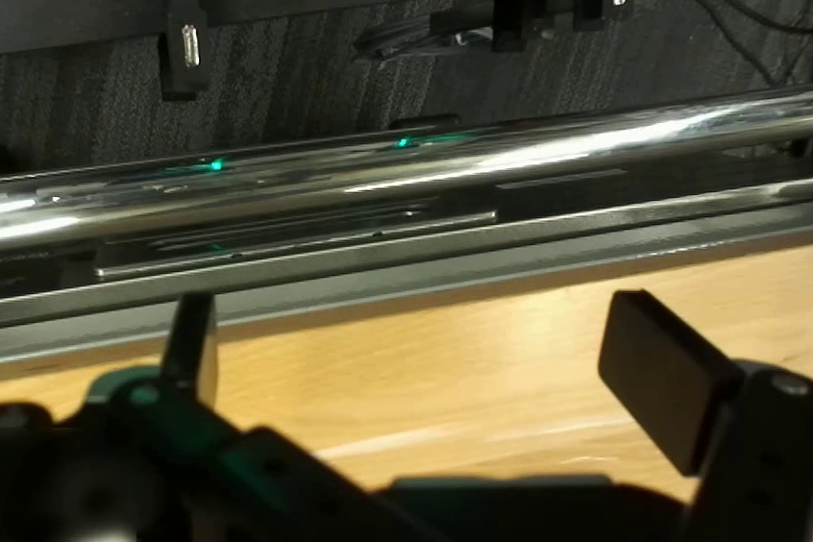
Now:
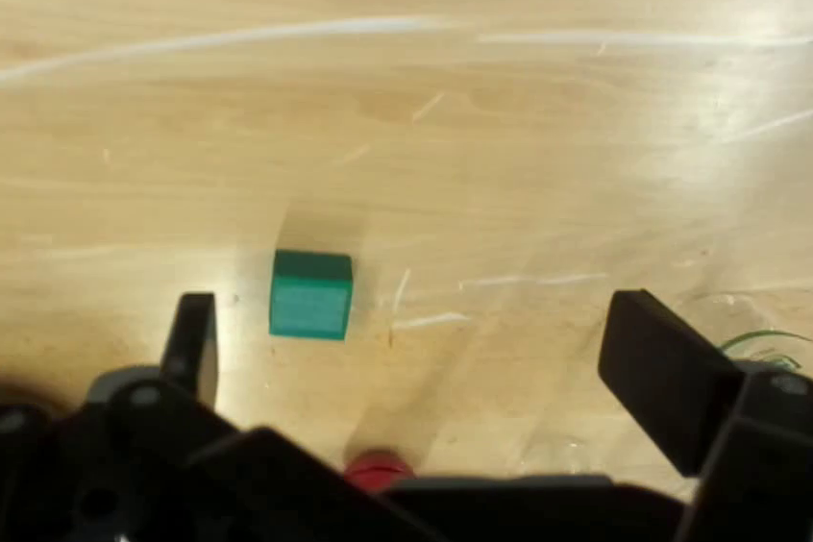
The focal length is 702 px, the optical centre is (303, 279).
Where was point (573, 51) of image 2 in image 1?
[576, 438]
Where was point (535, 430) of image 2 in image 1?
out of view
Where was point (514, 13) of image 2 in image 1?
[519, 415]
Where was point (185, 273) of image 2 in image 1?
out of view
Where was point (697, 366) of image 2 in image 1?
on the gripper
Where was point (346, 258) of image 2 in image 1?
out of view
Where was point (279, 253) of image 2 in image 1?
out of view
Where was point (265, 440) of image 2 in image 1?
on the gripper
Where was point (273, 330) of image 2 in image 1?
out of view
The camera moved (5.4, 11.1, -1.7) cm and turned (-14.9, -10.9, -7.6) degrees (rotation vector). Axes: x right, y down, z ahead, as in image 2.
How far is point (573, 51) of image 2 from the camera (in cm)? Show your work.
Same point in image 1: (576, 438)
Lens distortion: small
Corrected for the turn = (576, 438) rotated by (14.9, 10.9, 7.6) degrees = (718, 305)
Shift in y = 305 - 51 = 254 px
Pixels from centre = 305 - 279 = 26 px
Depth = (focal length * move down - pixels from centre * move ahead) / shift = (702 * 11.1 - 26 * (-1.7)) / 254 = (7792.2 - (-44.2)) / 254 = 7836.4 / 254 = 30.9 cm
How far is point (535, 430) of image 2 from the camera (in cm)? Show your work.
Same point in image 1: out of view, so can't triangulate
Depth by eye ~ 42.5 cm
